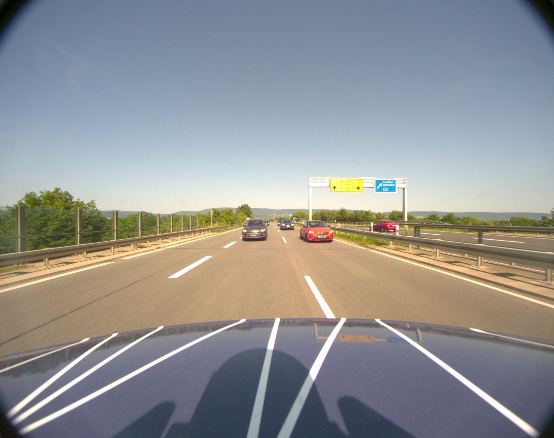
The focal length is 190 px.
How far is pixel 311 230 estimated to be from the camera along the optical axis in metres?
14.3

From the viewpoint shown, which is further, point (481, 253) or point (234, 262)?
point (234, 262)

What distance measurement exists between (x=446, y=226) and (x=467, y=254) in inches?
860

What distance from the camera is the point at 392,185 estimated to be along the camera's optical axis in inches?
1195

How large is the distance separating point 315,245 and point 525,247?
11.4 m

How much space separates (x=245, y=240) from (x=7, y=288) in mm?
10642

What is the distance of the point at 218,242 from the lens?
586 inches

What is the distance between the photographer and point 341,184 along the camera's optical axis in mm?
29998

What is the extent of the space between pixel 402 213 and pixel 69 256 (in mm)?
42120

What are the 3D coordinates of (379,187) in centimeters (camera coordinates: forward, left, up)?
(3026, -1573, 519)

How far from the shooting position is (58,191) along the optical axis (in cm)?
2578

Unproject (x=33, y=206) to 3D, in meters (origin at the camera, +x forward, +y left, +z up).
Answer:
(22.05, 27.78, 1.71)

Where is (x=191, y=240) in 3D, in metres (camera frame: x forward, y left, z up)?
(16.22, 7.24, -1.58)

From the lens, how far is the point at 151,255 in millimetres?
9803

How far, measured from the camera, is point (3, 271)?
5288mm

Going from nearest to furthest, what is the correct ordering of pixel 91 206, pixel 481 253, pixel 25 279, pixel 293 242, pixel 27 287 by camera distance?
pixel 481 253 < pixel 27 287 < pixel 25 279 < pixel 293 242 < pixel 91 206

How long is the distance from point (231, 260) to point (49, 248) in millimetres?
28450

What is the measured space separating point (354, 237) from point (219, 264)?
9542 millimetres

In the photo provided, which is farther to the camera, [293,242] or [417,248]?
[293,242]

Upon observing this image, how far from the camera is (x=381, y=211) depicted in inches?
1898

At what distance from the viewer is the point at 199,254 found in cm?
973

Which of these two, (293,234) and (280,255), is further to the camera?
(293,234)

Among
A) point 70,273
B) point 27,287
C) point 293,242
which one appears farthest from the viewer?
point 293,242
